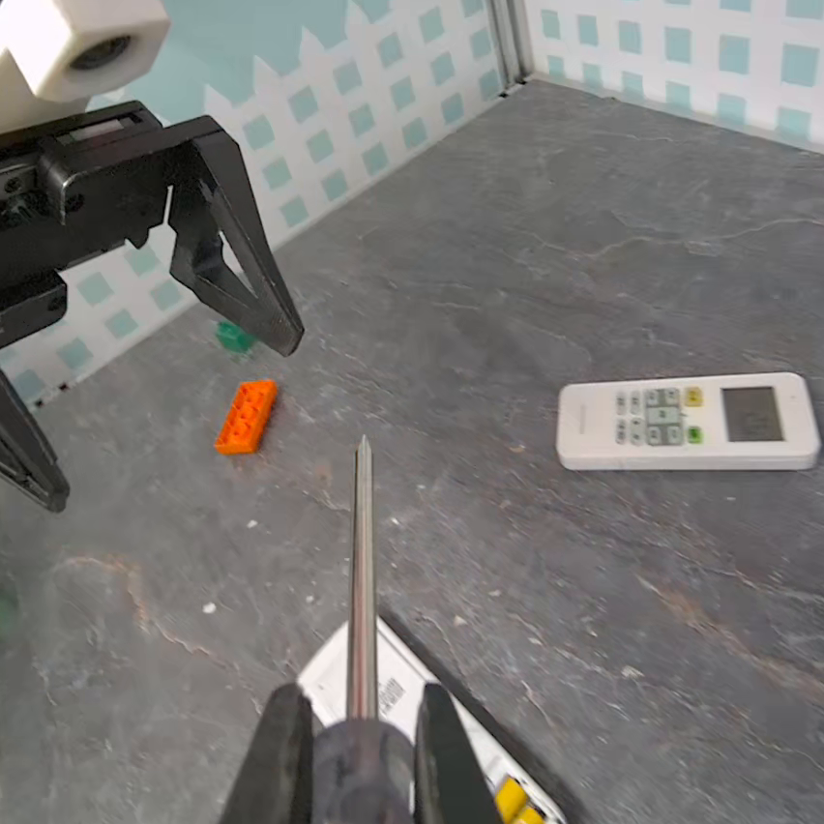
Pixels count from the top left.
The remote at (685, 422) has a width of 2.2 in.
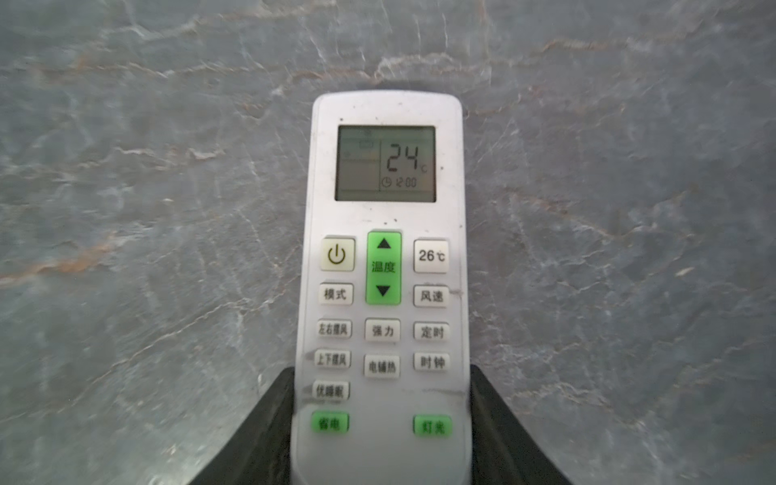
The grey display at (386, 157) has a width of 1.4 in.
